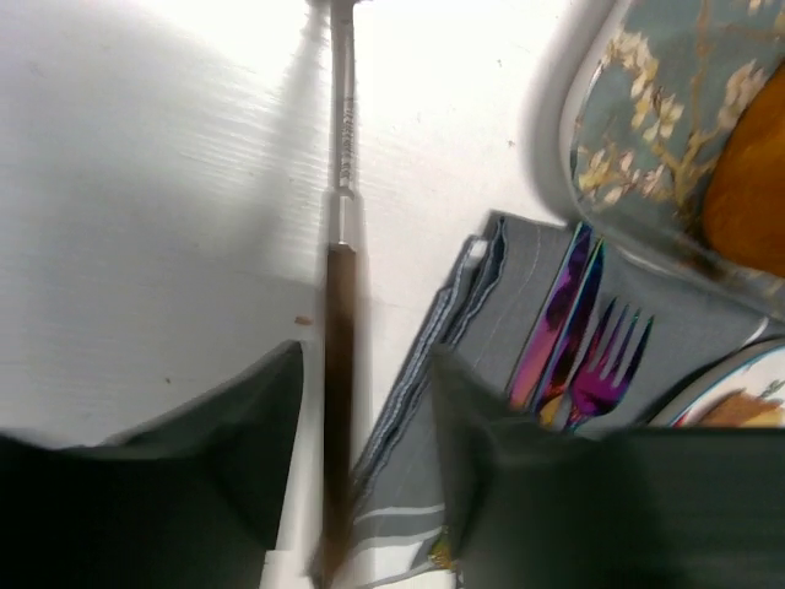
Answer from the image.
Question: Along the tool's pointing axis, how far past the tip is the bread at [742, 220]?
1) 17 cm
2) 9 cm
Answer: 2) 9 cm

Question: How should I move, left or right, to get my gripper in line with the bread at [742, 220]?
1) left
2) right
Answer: 2) right

